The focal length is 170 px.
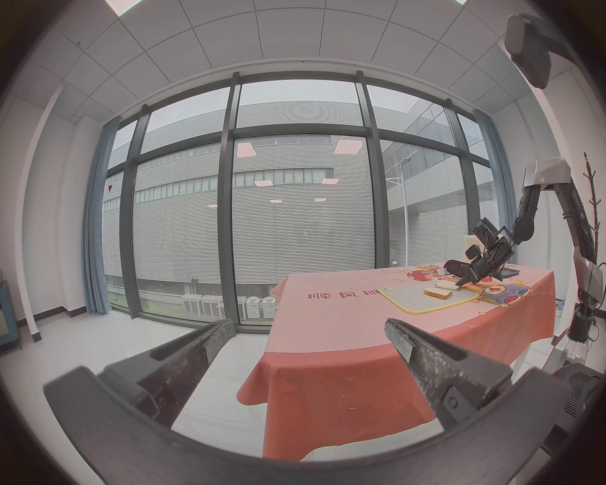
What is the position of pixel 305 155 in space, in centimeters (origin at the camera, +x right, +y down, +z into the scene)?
(4.2, -83.5, 150.4)

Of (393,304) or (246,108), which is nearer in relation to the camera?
(393,304)

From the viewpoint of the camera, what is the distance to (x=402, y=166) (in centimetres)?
148.9

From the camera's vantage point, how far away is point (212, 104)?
1416 mm

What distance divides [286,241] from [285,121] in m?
1.258

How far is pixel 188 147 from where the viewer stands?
1414 millimetres

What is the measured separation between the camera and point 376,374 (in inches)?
7.20

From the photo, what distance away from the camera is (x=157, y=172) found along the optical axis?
1460 millimetres

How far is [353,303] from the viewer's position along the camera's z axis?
0.393 metres

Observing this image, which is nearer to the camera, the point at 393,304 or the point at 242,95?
the point at 393,304

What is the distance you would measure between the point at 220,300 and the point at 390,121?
106.79 inches

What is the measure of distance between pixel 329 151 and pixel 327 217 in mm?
677

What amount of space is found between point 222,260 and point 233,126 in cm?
136.5

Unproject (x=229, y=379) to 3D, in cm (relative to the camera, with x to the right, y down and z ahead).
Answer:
(-49.8, 96.2, 87.6)

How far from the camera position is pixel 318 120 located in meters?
1.487

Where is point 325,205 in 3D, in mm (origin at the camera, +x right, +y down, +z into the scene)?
(228, -330, 1526)

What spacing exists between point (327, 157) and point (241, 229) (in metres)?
1.093

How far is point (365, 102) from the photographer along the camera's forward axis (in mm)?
1367

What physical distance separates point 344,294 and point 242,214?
4.339ft

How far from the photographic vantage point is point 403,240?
1.495 metres
